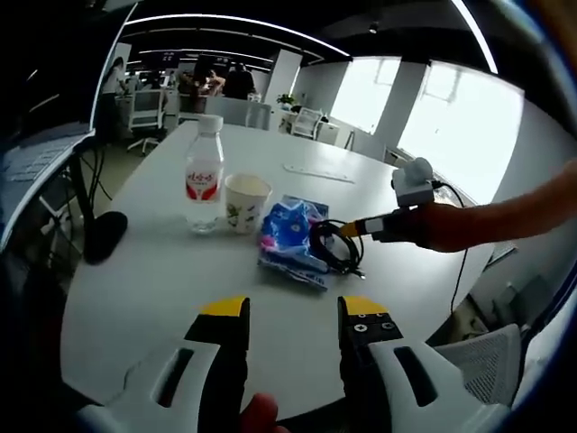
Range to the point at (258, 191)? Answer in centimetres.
30.2 centimetres
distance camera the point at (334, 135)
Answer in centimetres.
353.5 centimetres
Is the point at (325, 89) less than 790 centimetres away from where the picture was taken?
yes
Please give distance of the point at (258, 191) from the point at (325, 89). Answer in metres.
5.539 metres
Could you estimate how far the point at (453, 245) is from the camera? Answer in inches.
8.2 inches
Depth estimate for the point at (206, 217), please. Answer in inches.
10.3 inches
